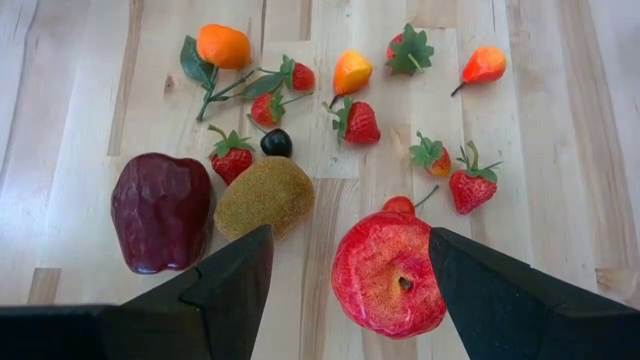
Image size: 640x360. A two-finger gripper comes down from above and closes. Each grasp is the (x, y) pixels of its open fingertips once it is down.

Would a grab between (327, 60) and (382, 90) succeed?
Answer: Yes

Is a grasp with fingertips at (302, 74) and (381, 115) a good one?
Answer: No

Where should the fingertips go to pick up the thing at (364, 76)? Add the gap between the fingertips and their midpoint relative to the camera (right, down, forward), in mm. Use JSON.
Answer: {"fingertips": [[322, 76], [383, 79]], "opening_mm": 52, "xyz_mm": [25, -90, 276]}

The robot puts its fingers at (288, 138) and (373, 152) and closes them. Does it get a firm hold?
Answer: No

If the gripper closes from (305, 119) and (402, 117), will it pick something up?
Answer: Yes

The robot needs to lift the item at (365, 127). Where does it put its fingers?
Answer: [[319, 124], [394, 133]]

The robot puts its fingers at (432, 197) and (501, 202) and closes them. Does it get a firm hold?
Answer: Yes

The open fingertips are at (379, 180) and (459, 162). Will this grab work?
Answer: No

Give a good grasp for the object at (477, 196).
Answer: [[452, 159], [486, 219]]

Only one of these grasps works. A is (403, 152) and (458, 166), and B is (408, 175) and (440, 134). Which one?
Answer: B

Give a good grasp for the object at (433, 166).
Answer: [[413, 180], [447, 138]]

